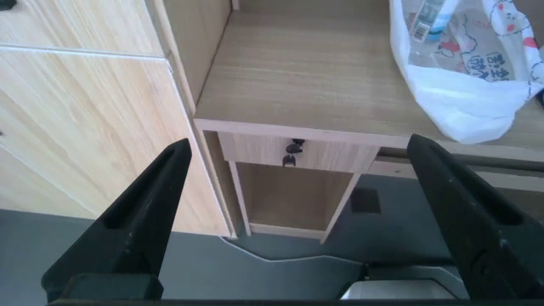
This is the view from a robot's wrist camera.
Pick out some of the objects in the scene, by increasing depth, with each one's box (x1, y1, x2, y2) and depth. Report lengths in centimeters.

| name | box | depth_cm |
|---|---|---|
| light wooden cabinet | [0, 0, 163, 57] | 33.2 |
| clear plastic bottle | [410, 0, 461, 67] | 47.3 |
| white plastic bag | [389, 0, 544, 144] | 50.5 |
| light wooden cabinet | [0, 49, 230, 235] | 50.8 |
| light wooden cabinet | [0, 148, 96, 218] | 83.4 |

